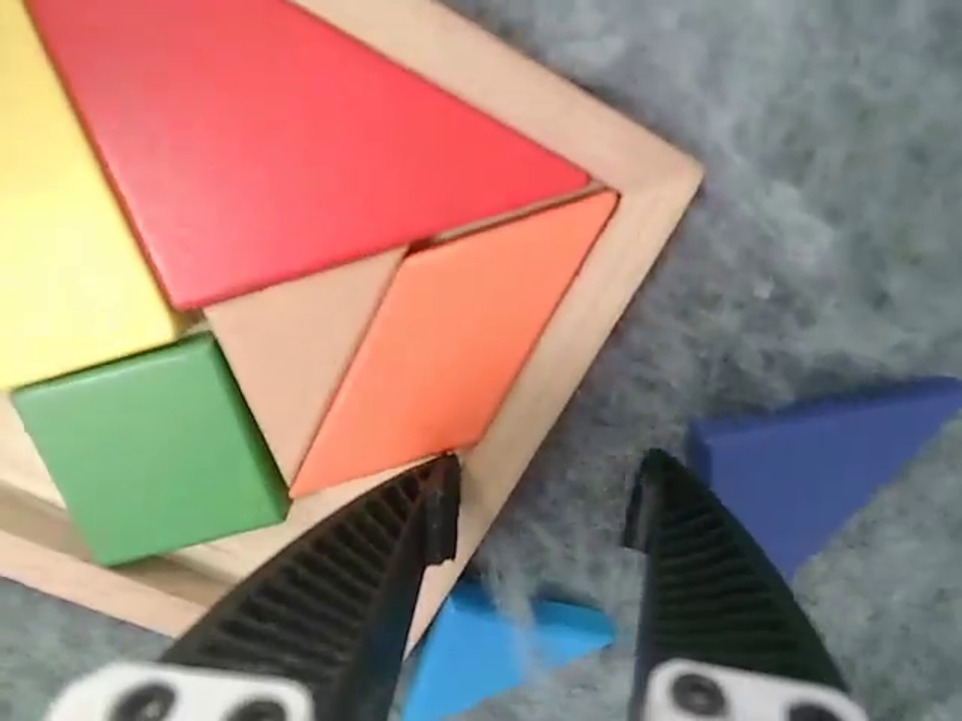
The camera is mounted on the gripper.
Input: Along the camera axes (x right, y up, z forward), how far is the green square from the camera in each direction? Give signed values in metres.
Output: -0.058, -0.016, 0.120
Input: Provide the 3D position vector of the orange parallelogram in the camera's frame, axes x right, y up, z forward, in metres.
Output: -0.001, 0.002, 0.114
